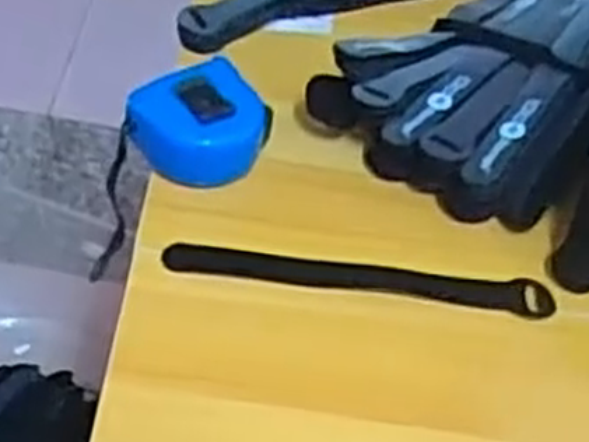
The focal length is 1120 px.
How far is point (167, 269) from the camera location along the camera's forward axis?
0.565 meters

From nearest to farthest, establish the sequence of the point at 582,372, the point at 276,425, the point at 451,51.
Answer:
1. the point at 276,425
2. the point at 582,372
3. the point at 451,51

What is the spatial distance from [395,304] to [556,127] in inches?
5.25

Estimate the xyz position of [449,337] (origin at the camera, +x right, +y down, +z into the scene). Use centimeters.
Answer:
(7.7, 5.8, 56.7)

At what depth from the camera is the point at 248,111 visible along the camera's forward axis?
611 millimetres

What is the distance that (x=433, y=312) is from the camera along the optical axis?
1.887 feet

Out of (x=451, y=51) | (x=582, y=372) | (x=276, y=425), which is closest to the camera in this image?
(x=276, y=425)

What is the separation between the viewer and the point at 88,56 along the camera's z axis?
146.4 centimetres

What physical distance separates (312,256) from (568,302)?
133mm

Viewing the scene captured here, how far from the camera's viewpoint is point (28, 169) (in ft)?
4.228

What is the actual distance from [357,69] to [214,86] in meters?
0.082

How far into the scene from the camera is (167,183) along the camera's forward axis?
0.603 metres

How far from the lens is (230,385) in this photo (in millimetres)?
534

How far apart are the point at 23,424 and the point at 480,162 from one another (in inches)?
17.00

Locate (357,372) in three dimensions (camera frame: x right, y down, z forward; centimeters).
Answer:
(3.1, 7.4, 55.3)

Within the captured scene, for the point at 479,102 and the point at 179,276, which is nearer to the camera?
the point at 179,276

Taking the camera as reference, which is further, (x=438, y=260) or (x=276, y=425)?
(x=438, y=260)

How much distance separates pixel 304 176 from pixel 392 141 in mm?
53

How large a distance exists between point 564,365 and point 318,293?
130mm

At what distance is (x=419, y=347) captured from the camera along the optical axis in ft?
1.846

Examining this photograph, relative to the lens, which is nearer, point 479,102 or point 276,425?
point 276,425

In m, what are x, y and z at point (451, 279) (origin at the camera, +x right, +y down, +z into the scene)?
(0.081, 0.030, 0.592)

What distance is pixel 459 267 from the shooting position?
23.53 inches
